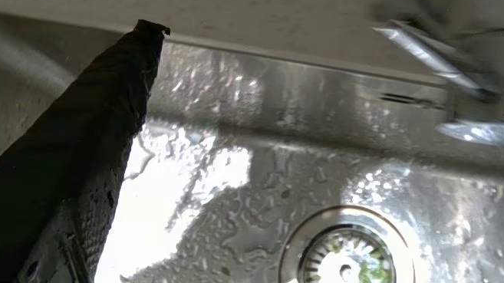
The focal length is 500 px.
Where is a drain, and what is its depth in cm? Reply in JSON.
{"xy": [345, 269], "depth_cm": 42.0}
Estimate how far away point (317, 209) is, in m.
0.426
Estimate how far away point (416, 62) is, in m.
0.244
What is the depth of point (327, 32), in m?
0.245
